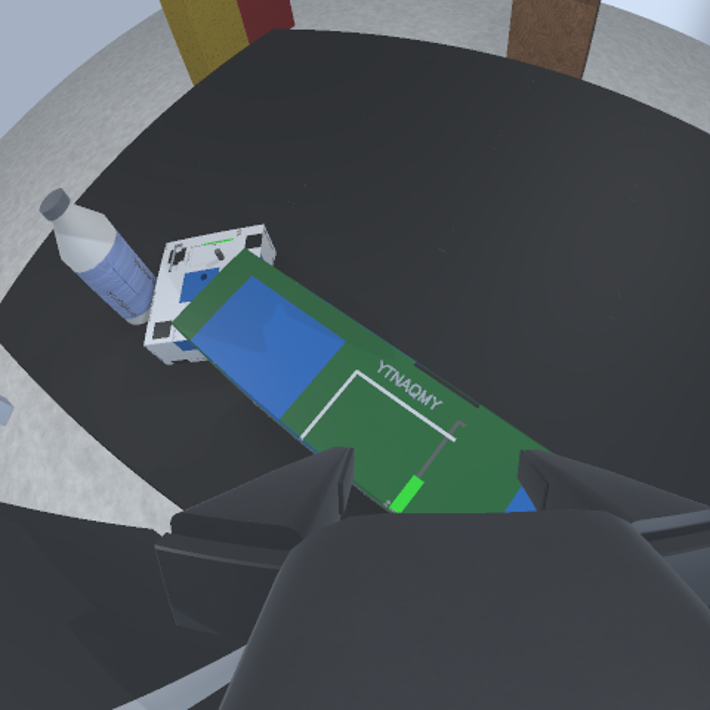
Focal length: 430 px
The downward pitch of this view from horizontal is 64°.
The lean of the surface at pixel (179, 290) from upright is 90°.
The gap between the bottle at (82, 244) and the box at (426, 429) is 0.181 metres.
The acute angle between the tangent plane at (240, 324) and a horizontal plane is 0°.
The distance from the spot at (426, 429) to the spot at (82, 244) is 0.356 metres.
